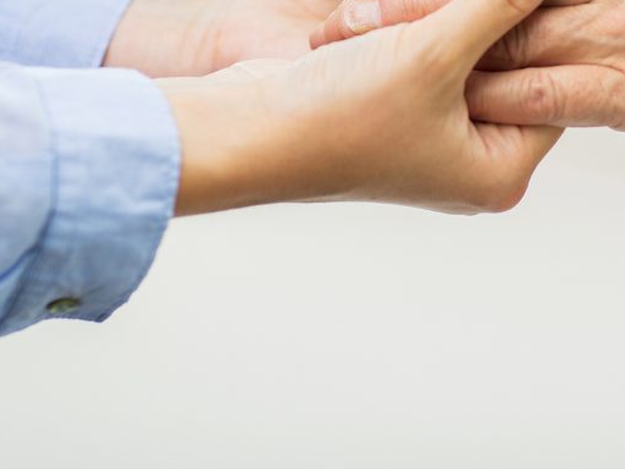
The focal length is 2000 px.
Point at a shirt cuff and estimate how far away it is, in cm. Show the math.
Pixel: (99, 196)
Opposite edges: (71, 315), (128, 72)
Size in the image = √((128 − 71)² + (315 − 72)²) = 250 px
Actual size ≈ 8.0 cm
Distance = focal length × actual size / size in the image = 2000 × 8.0 / 250 = 64.0 cm
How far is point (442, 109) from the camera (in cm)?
69.0
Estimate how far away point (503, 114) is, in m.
0.73
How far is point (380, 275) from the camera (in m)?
0.92
